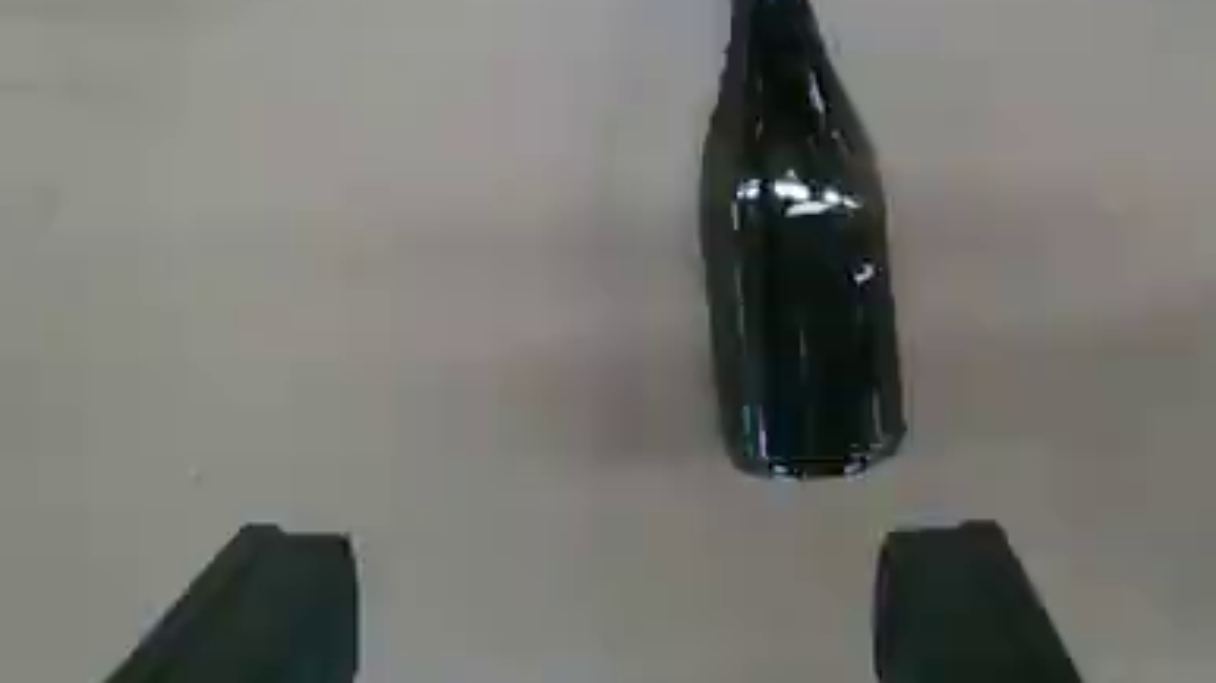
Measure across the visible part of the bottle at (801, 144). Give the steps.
Physical span ~ 7.2 cm
Endpoints: (705, 154), (865, 138)
Span in pixels = sqrt((865 - 705)**2 + (154 - 138)**2) = 161 px
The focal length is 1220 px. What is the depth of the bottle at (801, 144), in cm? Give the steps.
Depth = focal length * physical span / span in pixels = 1220 * 7.2 / 161 = 54.6 cm
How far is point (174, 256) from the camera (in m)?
0.61
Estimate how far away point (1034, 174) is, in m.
0.61
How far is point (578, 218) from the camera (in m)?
0.61
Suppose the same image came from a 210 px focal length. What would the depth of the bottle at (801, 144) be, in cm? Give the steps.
Depth = focal length * physical span / span in pixels = 210 * 7.2 / 161 = 9.4 cm
